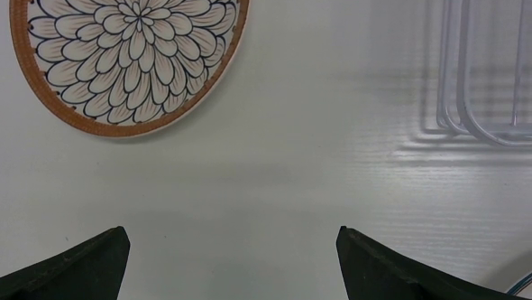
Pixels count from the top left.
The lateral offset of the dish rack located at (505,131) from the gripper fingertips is 0.18 meters to the right.
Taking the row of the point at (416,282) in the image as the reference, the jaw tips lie above it.
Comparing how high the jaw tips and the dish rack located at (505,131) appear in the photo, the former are lower.
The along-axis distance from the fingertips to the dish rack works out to 0.10 meters.
